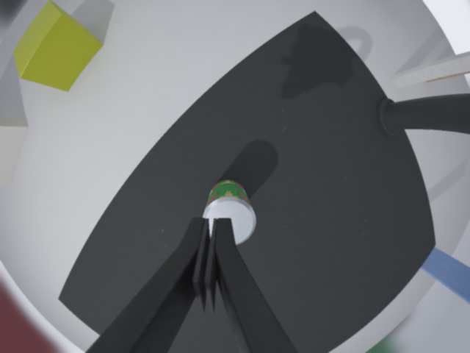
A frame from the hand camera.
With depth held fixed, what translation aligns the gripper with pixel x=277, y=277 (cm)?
11.5 cm to the right, 28.0 cm down.
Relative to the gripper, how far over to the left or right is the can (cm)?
1.1 cm to the right.
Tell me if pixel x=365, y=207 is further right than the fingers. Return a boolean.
True
